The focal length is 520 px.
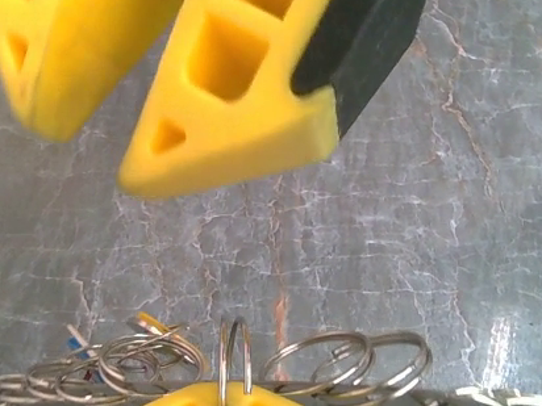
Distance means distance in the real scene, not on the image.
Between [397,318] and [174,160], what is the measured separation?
0.19 meters

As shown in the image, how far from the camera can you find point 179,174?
0.08m

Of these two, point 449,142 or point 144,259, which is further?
point 449,142

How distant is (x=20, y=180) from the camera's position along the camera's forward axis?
257 millimetres

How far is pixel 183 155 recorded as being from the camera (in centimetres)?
8.0

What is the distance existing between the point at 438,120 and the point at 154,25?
228 millimetres

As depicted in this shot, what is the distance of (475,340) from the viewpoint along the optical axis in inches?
9.52

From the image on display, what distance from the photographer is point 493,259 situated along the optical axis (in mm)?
264

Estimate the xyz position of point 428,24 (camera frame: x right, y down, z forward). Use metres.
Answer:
(0.100, -0.115, 0.346)

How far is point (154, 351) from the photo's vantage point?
0.730ft

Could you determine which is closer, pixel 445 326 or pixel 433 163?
pixel 445 326

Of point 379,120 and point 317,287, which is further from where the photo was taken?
point 379,120

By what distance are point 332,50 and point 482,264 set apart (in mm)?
219

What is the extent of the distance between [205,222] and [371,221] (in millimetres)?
83

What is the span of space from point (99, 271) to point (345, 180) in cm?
13.4

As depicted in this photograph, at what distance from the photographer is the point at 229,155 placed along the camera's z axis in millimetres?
80

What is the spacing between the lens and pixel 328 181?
27.7cm

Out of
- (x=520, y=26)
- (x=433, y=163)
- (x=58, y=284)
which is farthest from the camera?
(x=520, y=26)

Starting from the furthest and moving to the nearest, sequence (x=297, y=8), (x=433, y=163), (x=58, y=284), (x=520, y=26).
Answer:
(x=520, y=26)
(x=433, y=163)
(x=58, y=284)
(x=297, y=8)

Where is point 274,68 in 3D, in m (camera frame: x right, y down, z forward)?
(0.000, -0.019, 0.073)

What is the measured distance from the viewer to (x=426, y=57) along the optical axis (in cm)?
33.2

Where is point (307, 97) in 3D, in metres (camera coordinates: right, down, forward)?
(0.005, -0.015, 0.073)
